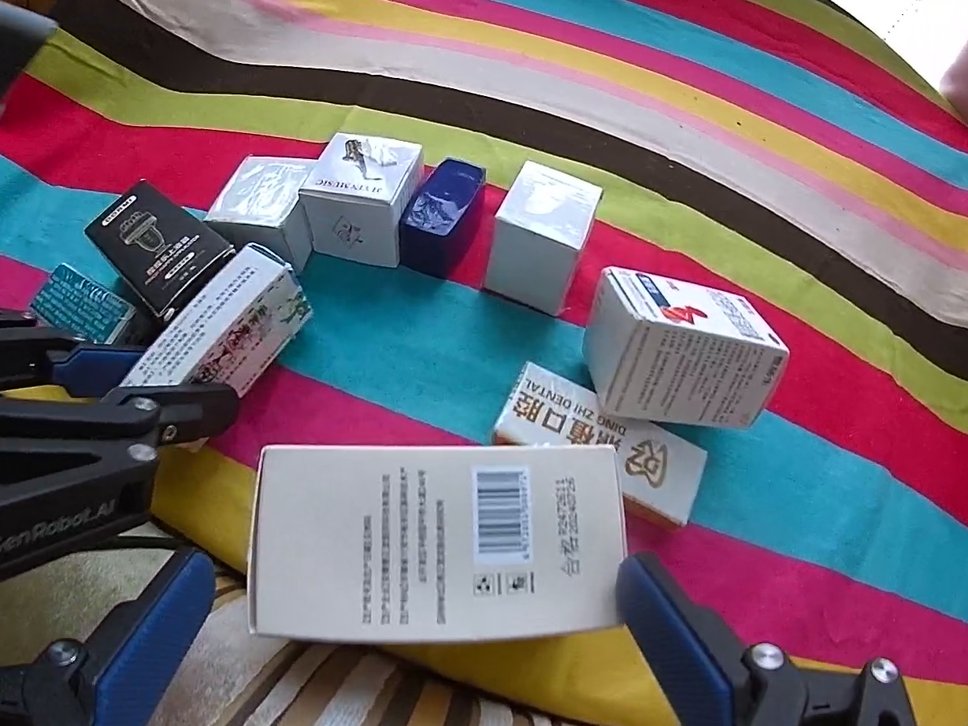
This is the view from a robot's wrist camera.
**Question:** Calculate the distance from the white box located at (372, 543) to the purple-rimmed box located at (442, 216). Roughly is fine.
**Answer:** 13cm

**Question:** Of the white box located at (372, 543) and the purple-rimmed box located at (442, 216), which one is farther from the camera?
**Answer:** The purple-rimmed box

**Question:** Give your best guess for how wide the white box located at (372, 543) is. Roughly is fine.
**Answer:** 5cm

